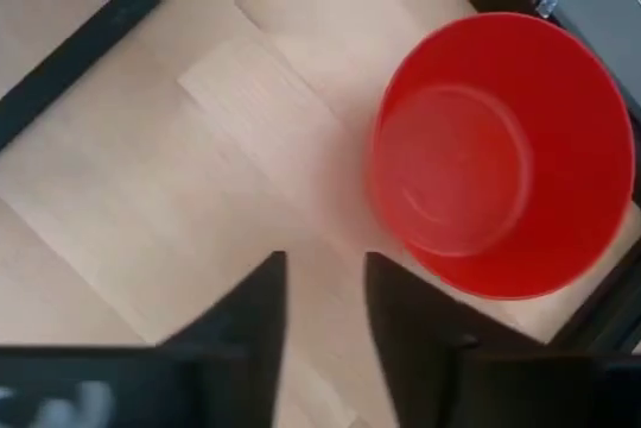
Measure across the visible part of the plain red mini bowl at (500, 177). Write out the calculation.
Physical size ≈ 12.0 cm
Opposite edges: (401, 66), (607, 246)
Size in the image = √((607 − 401)² + (246 − 66)²) = 274 px
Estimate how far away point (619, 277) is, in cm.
23.1
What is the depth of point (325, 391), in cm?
21.6
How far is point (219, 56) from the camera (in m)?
0.21
